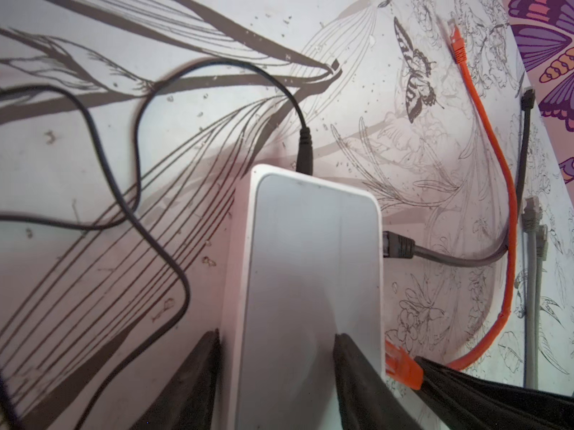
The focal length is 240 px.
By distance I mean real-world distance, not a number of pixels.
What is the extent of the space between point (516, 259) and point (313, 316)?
0.301m

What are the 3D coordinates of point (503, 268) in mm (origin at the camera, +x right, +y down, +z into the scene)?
(218, 51, 256)

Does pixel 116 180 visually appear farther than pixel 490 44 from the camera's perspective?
No

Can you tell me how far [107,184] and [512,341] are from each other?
34.3 centimetres

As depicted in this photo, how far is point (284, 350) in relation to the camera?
3.43 inches

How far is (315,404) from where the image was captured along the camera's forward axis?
3.56 inches

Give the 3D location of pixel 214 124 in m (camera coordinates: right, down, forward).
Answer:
(-0.034, -0.039, 0.111)

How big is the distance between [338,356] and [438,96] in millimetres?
249

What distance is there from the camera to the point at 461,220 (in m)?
0.224

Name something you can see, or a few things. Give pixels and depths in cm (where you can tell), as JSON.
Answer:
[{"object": "white switch", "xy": [313, 260], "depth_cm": 9.9}, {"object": "thin black power lead", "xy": [304, 149]}]

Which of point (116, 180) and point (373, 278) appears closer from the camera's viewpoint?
point (116, 180)

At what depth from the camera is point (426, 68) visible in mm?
232

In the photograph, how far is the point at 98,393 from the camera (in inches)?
3.03

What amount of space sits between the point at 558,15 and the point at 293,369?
2.117 ft

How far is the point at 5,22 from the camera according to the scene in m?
0.075

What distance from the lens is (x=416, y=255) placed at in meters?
0.179

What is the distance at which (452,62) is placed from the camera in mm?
266

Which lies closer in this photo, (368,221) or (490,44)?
(368,221)
